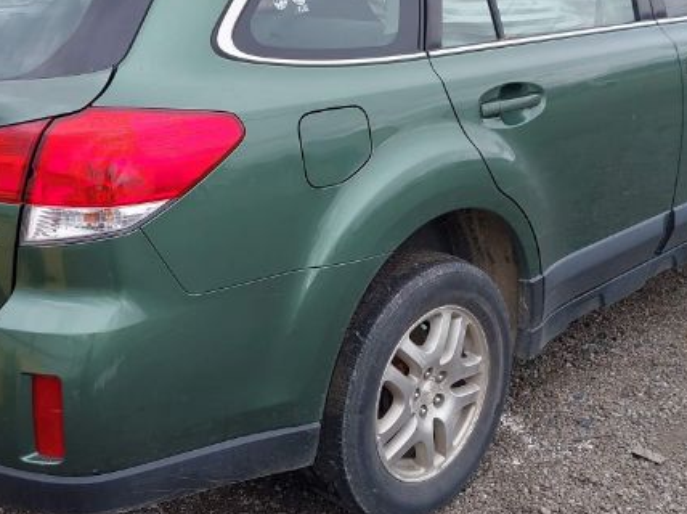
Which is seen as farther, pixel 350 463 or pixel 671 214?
pixel 671 214

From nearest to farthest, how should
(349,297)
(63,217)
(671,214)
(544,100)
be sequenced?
1. (63,217)
2. (349,297)
3. (544,100)
4. (671,214)

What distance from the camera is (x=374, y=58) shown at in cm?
272

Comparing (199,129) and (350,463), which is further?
(350,463)

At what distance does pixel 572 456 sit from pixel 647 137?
104 cm

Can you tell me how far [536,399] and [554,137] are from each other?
1.01m

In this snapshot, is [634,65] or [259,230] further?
[634,65]

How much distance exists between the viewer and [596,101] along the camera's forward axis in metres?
3.30

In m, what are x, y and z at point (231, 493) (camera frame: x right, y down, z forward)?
(-0.32, 0.67, 3.18)

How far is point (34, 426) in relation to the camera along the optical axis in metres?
2.27

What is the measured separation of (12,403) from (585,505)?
165cm

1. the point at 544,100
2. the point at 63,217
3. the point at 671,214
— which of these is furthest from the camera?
the point at 671,214

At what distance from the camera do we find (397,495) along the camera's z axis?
9.56 ft

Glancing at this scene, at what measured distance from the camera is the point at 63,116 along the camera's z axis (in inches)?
87.6

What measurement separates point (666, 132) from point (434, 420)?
1.33 metres

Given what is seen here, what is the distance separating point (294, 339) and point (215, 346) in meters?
0.21

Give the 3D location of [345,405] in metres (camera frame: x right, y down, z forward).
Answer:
(0.01, 0.36, 2.68)

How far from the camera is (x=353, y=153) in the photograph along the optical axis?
2576 millimetres

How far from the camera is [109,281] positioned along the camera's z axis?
222cm

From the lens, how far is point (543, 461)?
11.0 feet

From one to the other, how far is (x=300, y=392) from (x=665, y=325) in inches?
86.1

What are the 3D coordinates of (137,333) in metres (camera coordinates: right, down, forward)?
(-0.42, 0.15, 2.24)

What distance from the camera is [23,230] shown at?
2225 millimetres
